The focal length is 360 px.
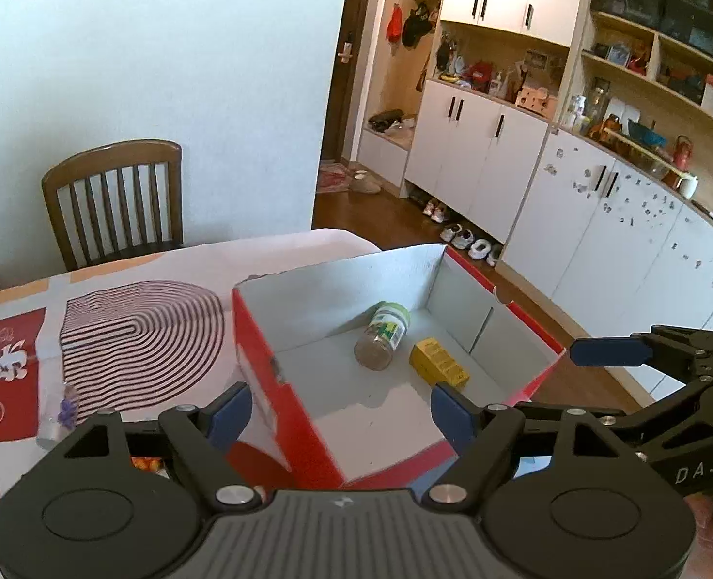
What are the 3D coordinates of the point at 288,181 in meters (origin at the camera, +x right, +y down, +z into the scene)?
(-0.254, -0.411, 1.324)

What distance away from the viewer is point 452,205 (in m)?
2.379

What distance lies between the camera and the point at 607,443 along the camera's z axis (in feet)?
0.219

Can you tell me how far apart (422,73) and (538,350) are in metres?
2.512

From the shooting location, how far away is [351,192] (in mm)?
2778

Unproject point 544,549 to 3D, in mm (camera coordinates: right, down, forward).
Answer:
(30, 40, 40)

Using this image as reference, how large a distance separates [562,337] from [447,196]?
1206mm

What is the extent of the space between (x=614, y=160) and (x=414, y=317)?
1.623 metres

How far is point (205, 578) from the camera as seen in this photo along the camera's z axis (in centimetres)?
3.6

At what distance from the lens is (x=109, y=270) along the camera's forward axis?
467 mm

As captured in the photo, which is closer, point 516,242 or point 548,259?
point 548,259

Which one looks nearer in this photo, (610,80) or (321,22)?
(321,22)

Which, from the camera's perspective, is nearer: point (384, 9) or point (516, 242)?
point (516, 242)

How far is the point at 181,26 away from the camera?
75.5 centimetres

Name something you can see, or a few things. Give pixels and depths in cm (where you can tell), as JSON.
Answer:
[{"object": "cardboard box", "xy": [269, 366], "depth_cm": 28.5}, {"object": "small yellow carton", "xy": [439, 362], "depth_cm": 40.4}, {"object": "glass jar", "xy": [382, 335]}, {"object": "small clear container", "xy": [58, 417]}, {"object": "desk", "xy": [2, 381]}]

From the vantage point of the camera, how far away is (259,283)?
0.343 meters

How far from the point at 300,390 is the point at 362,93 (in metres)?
2.937

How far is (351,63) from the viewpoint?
104.20 inches
